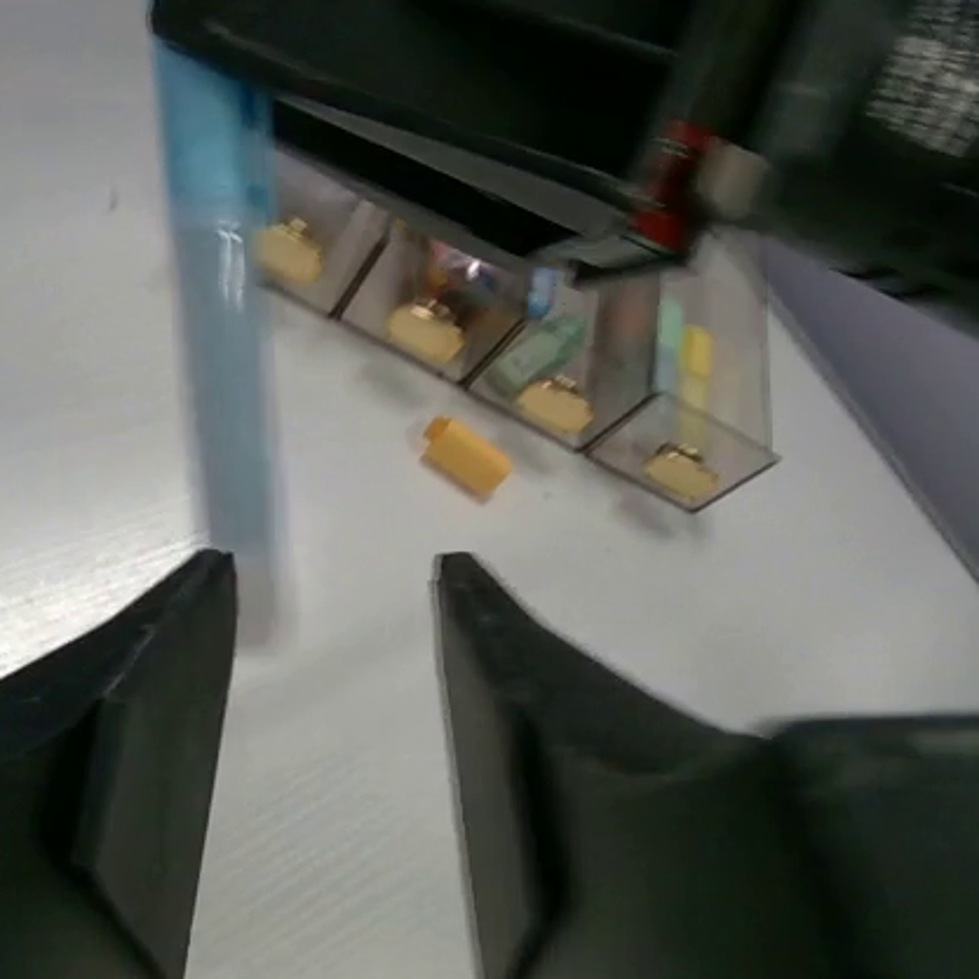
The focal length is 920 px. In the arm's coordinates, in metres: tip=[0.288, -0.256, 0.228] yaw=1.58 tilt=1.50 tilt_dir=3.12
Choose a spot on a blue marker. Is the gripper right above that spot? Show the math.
Blue marker: at (214, 116)
Spot straight below the gripper: (89, 843)
Error right in the picture ≈ -0.034 m (measured parallel to the ground, though from here the point appears right of the landing spot)
Error up in the picture ≈ 0.062 m
Picture right, in the arm's axes = (cos(yaw), sin(yaw)) = (cos(1.58), sin(1.58)) = (-0.009, 1.000)
Picture up, in the arm's axes = (-sin(yaw), cos(yaw)) = (-1.000, -0.009)
Move = error right × picture right + error up × picture up = -0.034 × (-0.009, 1.000) + 0.062 × (-1.000, -0.009) = (-0.062, -0.035) m
New position = tip + move = (0.288, -0.256) + (-0.062, -0.035) = (0.226, -0.291) m
Distance to move = √((-0.062)² + (-0.035)²) = 0.071 m
Lined up (within 0.02 m)? 0.071 ≥ 0.02, so no
